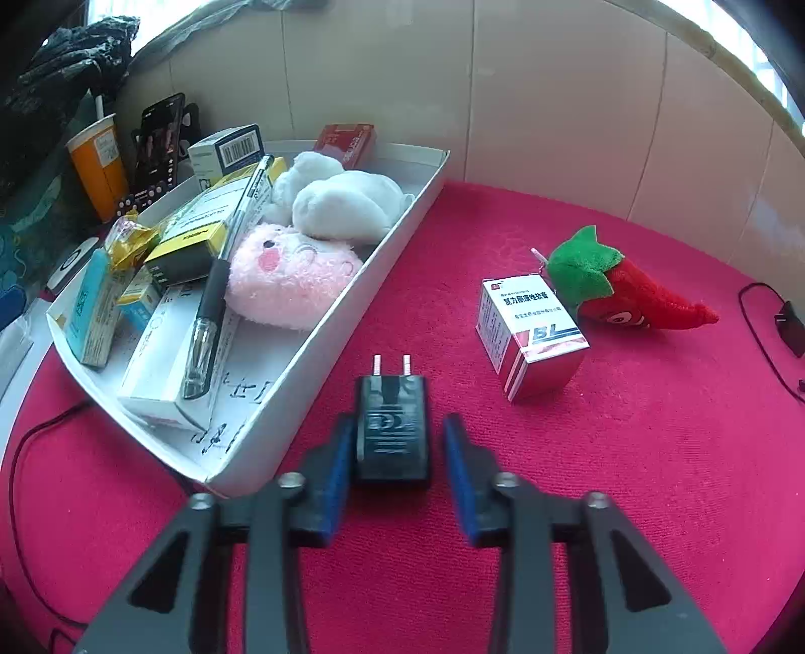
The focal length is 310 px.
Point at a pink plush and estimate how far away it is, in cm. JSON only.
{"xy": [286, 277], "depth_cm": 12.4}
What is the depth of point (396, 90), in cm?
23.4
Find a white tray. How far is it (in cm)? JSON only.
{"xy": [292, 371], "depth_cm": 9.9}
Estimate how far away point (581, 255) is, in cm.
14.0
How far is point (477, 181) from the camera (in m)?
0.293
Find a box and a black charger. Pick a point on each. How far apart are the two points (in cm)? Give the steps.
Box: pixel (535, 346), depth ≈ 11.3 cm
Black charger: pixel (392, 455), depth ≈ 10.3 cm
Offset across the image ≈ 6.7 cm
Depth offset = 11.3 − 10.3 = 1.0 cm
Straight-line distance = √(offset across the image² + depth offset²) = √(6.7² + 1.0²) = 6.8 cm
